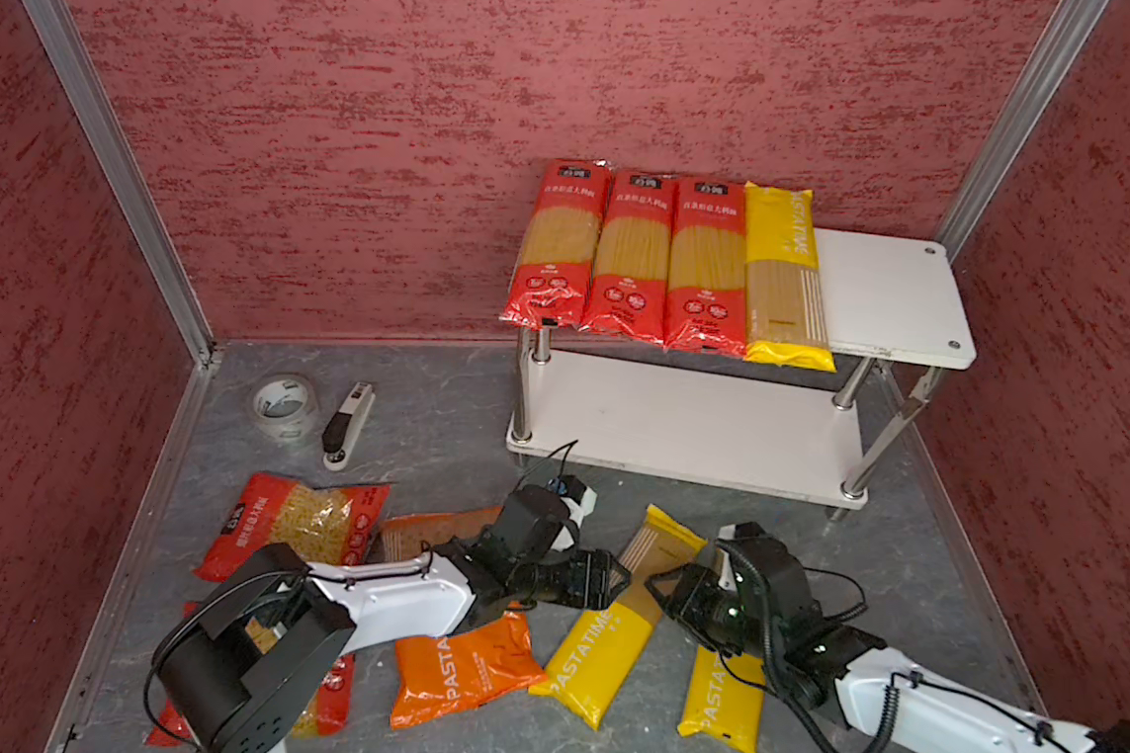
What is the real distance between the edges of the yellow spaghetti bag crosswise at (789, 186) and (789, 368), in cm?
27.8
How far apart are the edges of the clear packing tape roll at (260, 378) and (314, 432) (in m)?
0.129
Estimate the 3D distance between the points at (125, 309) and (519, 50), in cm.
66.7
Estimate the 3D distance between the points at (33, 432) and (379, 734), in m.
0.534
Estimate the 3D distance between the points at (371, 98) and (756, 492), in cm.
74.1
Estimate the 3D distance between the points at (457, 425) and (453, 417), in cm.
1.6
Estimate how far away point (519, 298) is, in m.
0.765
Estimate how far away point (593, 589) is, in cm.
80.1
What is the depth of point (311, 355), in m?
1.223
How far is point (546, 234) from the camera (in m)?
0.832
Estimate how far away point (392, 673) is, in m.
0.869
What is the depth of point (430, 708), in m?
0.827
